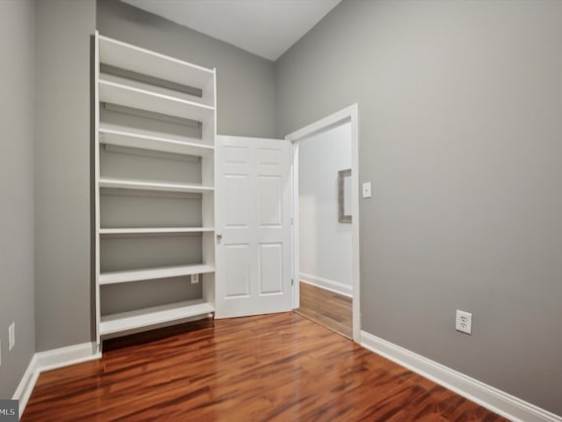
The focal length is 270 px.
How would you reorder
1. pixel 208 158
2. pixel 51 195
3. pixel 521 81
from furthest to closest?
pixel 208 158, pixel 51 195, pixel 521 81

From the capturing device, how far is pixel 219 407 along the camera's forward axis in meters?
1.48

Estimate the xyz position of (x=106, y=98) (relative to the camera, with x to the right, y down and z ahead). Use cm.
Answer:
(-153, -98, 226)

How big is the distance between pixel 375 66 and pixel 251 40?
159cm

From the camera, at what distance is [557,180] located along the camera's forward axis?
4.53ft

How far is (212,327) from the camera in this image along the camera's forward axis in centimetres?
259

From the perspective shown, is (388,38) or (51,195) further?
(388,38)

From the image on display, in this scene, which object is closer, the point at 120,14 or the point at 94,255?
the point at 94,255

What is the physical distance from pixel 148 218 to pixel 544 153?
2.87 metres

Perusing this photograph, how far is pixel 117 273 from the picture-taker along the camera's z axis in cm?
222

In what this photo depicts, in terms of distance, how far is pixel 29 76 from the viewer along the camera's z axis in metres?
1.69

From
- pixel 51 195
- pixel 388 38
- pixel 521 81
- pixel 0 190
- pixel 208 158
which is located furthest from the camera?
pixel 208 158

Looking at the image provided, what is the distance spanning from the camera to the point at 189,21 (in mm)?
2739

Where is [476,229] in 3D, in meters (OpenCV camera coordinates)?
(1.16, 0.11, 1.66)

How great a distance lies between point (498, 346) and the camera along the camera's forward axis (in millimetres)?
1567

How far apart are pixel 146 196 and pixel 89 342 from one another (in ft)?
4.20

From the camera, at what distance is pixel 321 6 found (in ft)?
8.57

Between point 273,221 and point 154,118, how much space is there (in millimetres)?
1623

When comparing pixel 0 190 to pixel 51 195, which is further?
pixel 51 195

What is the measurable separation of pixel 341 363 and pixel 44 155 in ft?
8.54

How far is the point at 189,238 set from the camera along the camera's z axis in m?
2.77

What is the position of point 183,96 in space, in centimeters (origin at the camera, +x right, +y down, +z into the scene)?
(-103, -119, 275)

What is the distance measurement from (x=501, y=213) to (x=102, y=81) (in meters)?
2.83
